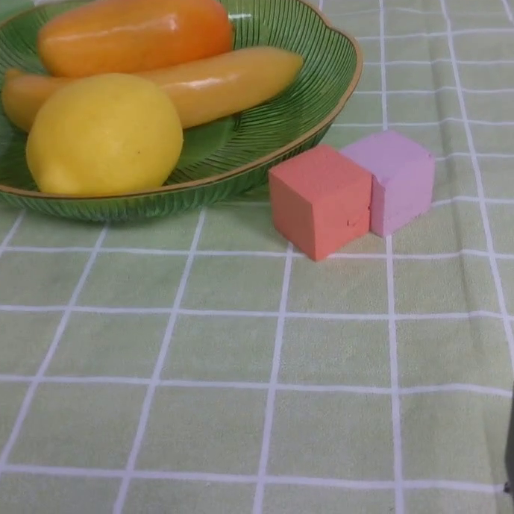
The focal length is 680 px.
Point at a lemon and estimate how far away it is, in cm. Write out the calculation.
Pixel: (104, 142)
Edge pixels: (28, 135), (182, 135)
Size in the image = 182 - 28 = 154 px
True size ~ 7.2 cm
Depth = focal length * true size / size in the image = 680 * 7.2 / 154 = 31.8 cm
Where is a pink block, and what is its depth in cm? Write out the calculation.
Pixel: (386, 153)
Edge pixels: (378, 132), (411, 220)
Size in the image = sqrt((411 - 378)**2 + (220 - 132)**2) = 94 px
True size ~ 4.7 cm
Depth = focal length * true size / size in the image = 680 * 4.7 / 94 = 34.0 cm
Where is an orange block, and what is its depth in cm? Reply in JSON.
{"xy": [320, 184], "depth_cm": 30.6}
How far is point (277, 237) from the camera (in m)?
0.334
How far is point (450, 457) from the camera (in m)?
0.240
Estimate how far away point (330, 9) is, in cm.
53.6
